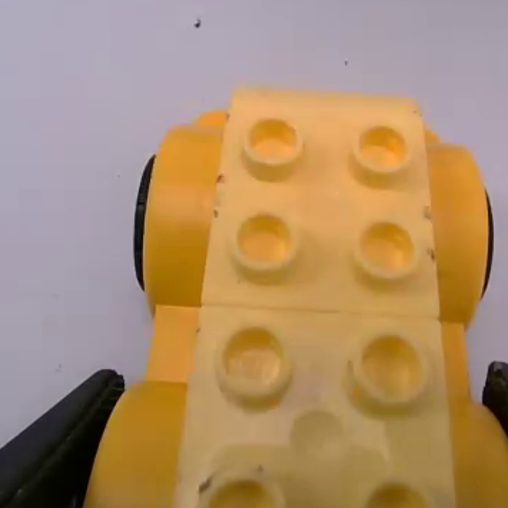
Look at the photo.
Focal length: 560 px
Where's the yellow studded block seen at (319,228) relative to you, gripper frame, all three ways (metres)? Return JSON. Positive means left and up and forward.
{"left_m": -0.003, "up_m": 0.037, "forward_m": -0.007}
